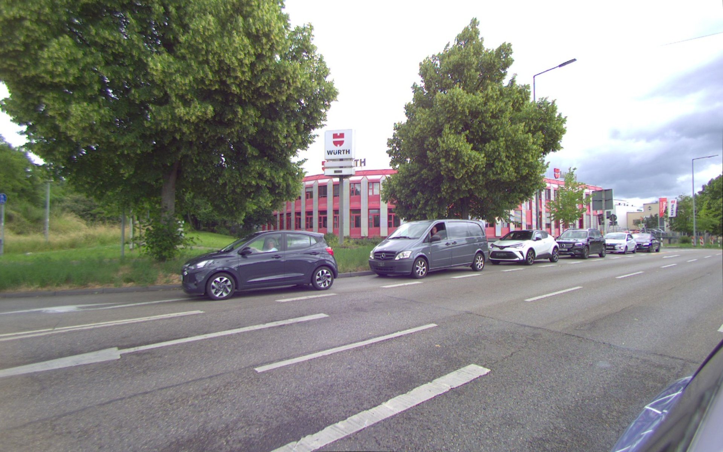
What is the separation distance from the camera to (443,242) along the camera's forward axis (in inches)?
480

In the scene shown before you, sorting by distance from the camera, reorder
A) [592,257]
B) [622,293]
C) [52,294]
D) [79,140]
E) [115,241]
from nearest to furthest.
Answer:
[622,293]
[52,294]
[79,140]
[592,257]
[115,241]

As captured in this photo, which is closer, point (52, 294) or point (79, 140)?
point (52, 294)

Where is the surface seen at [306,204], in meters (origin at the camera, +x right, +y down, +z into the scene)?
(-5.96, -2.00, 44.55)

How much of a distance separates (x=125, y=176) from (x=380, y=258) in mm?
9017

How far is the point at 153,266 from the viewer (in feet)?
37.6

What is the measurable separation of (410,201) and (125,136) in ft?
42.3

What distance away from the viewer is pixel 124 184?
11.8 m

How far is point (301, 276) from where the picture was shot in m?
8.94

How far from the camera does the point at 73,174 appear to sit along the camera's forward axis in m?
11.0

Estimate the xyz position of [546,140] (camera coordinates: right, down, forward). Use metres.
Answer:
(9.63, -3.98, 18.98)

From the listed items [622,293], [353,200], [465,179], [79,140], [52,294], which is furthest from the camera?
[353,200]

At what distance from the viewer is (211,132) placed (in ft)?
30.3

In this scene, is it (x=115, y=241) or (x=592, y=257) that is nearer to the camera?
(x=592, y=257)

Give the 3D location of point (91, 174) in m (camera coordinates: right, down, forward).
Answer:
(-7.96, -1.35, 11.23)

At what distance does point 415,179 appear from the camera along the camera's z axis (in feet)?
62.6

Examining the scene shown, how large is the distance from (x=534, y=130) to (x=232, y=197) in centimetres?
1539

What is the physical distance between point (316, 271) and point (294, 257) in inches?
25.8

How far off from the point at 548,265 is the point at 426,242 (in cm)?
627

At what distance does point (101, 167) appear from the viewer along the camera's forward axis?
1162cm

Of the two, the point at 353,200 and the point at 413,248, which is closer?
the point at 413,248

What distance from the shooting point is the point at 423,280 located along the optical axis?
1049cm

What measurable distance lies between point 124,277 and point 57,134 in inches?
161
